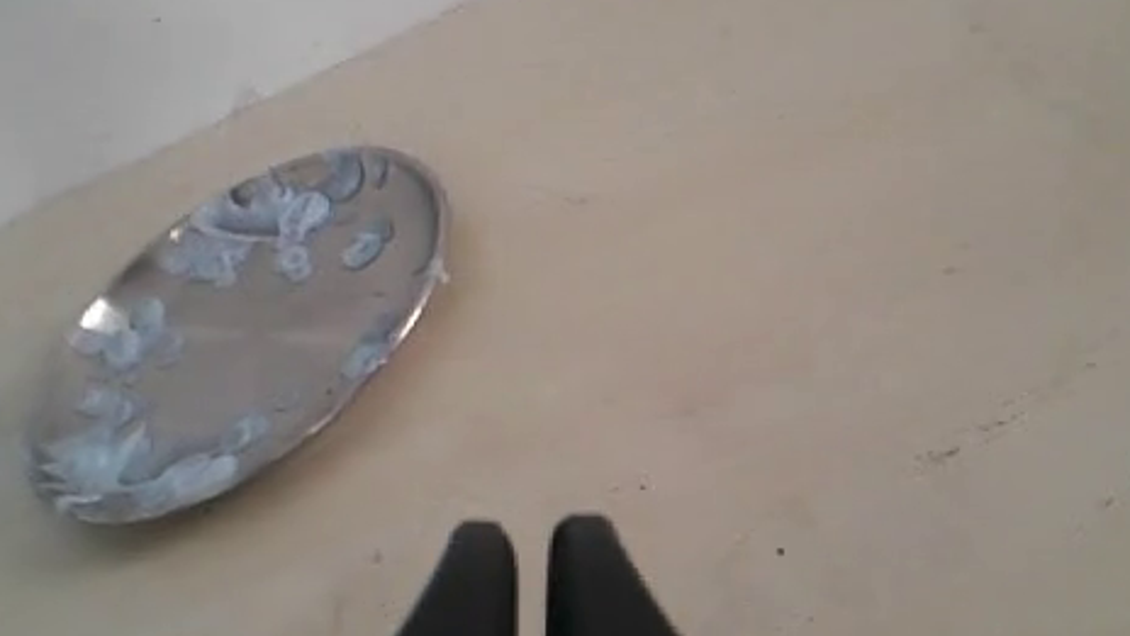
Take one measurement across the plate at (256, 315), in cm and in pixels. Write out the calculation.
True size ≈ 19.8 cm
Edges: (61, 511), (413, 160)
Apparent size = √((413 - 61)² + (511 - 160)²) = 497 px
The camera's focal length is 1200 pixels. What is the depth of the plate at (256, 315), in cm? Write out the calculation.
Distance from the camera = focal length · true size / apparent size = 1200 · 19.8 / 497 = 47.8 cm
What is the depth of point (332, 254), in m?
0.518
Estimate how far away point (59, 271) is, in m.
0.639
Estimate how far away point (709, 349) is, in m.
0.377
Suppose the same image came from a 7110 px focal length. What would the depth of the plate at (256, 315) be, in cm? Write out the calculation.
Distance from the camera = focal length · true size / apparent size = 7110 · 19.8 / 497 = 283.3 cm
